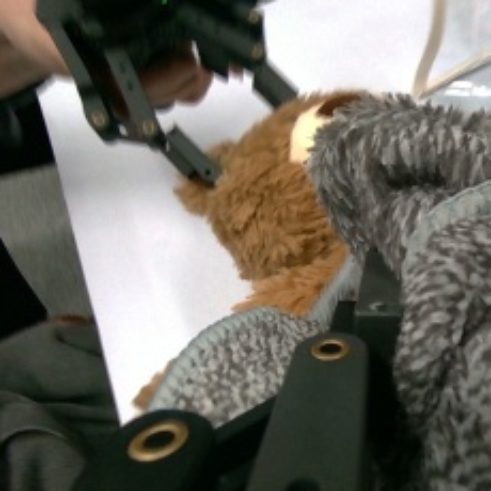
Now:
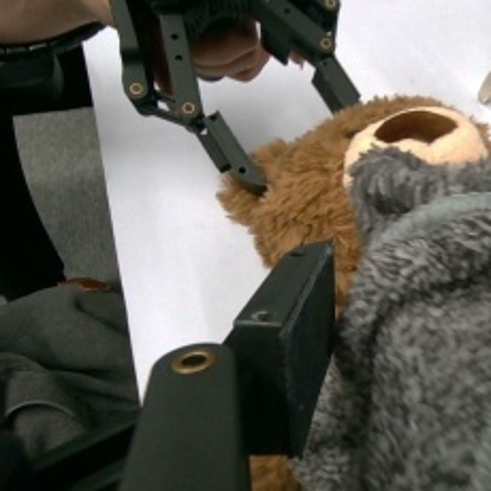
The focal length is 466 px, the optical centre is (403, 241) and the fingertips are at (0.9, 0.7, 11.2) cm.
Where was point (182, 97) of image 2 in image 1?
[140, 118]
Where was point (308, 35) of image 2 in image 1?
[240, 48]
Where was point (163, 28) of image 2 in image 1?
[111, 66]
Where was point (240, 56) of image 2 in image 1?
[185, 80]
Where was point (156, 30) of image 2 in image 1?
[106, 69]
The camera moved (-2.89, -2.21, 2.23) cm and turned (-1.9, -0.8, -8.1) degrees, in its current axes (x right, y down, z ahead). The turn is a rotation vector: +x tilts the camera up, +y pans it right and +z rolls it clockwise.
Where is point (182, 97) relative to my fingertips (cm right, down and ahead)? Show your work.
Same point in image 1: (140, 118)
Lens distortion: small
Corrected for the turn = (140, 118) rotated by (1.9, 0.8, 8.1) degrees = (167, 67)
Shift in y = 67 - 97 = -30 px
Pixels from centre = 67 - 241 = -174 px
Depth = (focal length * move down - pixels from centre * move ahead) / shift = (466 * (-2.21) - (-174) * 2.23) / (-30) = (-1029.86 - (-388.02)) / (-30) = -641.84 / (-30) = 21.4 cm
Right of the camera = (x - centre x) * depth / focal length = (182 - 403) * 21.4 / 466 = -10.1 cm
Down from the camera = (y - centre y) * depth / focal length = (97 - 241) * 21.4 / 466 = -6.6 cm
Offset = (right, down, depth) - fingertips = (-10.1, -6.6, 21.4) - (0.9, 0.7, 11.2) = (-11.0, -7.3, 10.2) cm
Between the fingers? no
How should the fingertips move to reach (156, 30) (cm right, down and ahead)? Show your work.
Same point in image 1: (106, 69)
Lens distortion: too large to triangulate
Depth by eye ≈ 21.6 cm
Right of the camera = (x - centre x) * depth / focal length = (156 - 403) * 21.6 / 466 = -11.4 cm
Down from the camera = (y - centre y) * depth / focal length = (30 - 241) * 21.6 / 466 = -9.8 cm
Offset = (right, down, depth) - fingertips = (-11.4, -9.8, 21.6) - (0.9, 0.7, 11.2) = (-12.3, -10.5, 10.4) cm
Between the fingers? no
